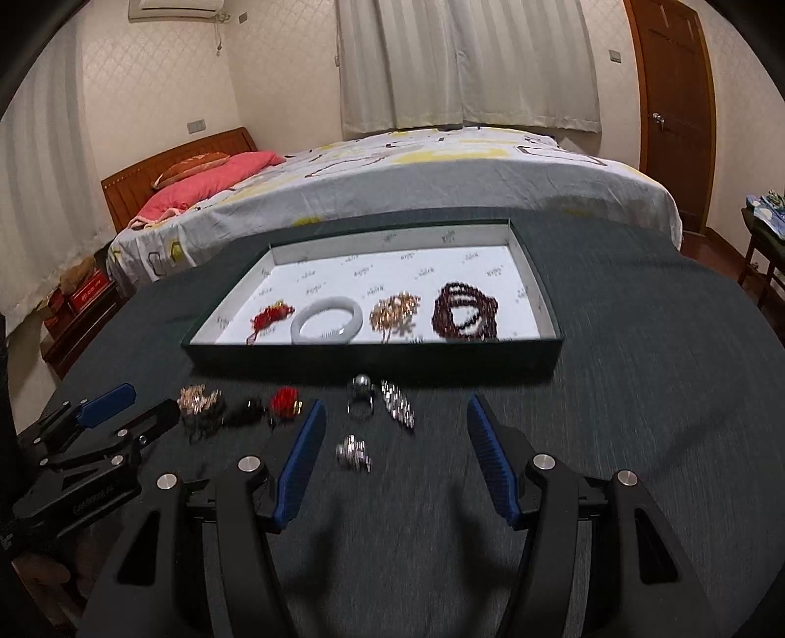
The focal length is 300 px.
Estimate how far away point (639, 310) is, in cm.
22.1
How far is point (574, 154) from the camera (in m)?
0.581
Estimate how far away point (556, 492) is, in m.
0.060
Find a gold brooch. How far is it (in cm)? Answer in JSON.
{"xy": [393, 313], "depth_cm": 26.4}
